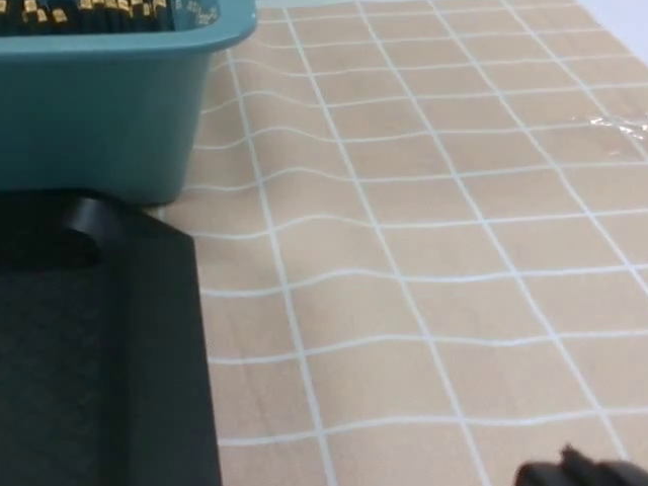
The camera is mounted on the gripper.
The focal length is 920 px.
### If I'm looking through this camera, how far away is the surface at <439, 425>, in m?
0.311 meters

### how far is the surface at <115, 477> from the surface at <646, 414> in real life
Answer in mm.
180 millimeters

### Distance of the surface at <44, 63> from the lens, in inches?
13.1 inches

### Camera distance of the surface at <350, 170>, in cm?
44.4 centimeters

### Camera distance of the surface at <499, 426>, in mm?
312 millimeters

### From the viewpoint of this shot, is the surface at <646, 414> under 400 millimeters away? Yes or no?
yes

